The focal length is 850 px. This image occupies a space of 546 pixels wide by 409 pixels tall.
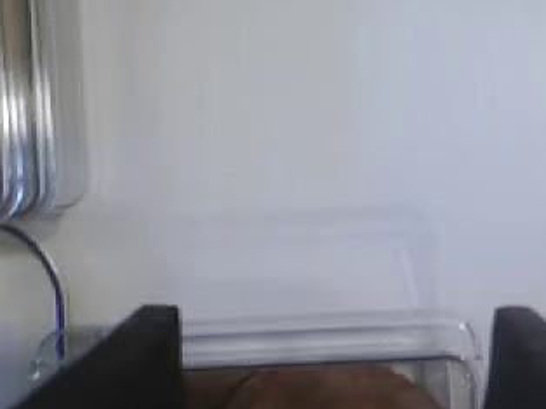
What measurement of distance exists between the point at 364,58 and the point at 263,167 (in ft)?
0.171

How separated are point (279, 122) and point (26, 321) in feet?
0.371

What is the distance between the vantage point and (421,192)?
291 millimetres

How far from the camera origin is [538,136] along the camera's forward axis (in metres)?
0.286

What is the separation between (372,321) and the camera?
0.293 meters

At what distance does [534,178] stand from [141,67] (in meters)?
0.144

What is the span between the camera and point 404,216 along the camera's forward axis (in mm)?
292

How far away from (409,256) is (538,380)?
0.199 meters

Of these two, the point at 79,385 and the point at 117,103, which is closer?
the point at 79,385

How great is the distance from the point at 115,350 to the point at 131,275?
20.5 cm

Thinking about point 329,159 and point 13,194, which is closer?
point 13,194

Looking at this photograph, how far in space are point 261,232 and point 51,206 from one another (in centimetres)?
7.3

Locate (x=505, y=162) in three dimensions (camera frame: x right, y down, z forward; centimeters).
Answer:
(8.0, -1.4, 28.8)

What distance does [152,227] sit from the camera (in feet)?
1.000

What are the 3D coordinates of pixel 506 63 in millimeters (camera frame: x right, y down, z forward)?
(81, -49, 287)

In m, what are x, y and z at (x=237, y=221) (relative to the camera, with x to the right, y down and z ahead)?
(-0.012, 0.006, 0.300)

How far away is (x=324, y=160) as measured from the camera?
296 mm

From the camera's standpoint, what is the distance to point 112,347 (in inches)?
4.12

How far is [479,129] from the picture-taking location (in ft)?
0.947

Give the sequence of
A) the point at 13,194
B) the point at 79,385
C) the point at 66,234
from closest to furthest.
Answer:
the point at 79,385, the point at 13,194, the point at 66,234

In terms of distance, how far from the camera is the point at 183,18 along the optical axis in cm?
30.4

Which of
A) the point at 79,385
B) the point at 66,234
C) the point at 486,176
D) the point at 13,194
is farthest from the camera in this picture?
the point at 66,234
